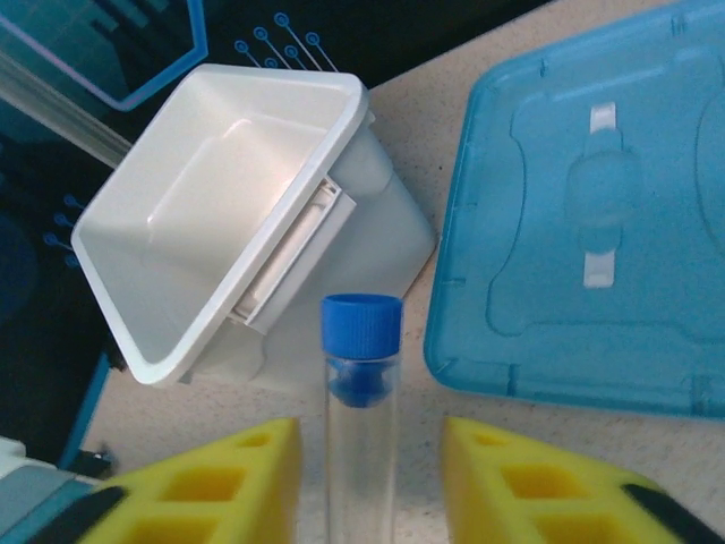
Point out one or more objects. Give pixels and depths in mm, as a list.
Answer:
- bin (214, 215): 546 mm

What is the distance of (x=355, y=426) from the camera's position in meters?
0.084

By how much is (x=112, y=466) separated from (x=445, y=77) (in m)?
0.613

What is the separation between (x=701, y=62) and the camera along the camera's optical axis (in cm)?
33.3

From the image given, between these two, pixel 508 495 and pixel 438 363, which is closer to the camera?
pixel 508 495

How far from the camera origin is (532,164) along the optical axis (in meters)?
0.380

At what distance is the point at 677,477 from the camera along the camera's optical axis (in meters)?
0.239

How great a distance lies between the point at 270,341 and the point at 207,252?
29.0 centimetres

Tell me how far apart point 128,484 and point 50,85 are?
32.71 inches

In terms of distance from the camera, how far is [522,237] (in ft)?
1.161

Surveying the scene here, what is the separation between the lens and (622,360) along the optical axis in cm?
27.4

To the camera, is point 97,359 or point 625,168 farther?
point 97,359

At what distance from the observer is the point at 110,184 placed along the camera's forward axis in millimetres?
476

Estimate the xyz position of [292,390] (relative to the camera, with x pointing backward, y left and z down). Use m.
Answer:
(-0.348, 0.056, 0.089)

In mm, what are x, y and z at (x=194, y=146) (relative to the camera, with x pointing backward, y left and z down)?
(-509, 196, -150)

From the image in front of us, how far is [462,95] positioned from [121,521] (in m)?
0.498

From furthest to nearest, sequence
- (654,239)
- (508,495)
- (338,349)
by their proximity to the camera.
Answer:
(654,239)
(338,349)
(508,495)

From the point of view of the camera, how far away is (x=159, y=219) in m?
0.509
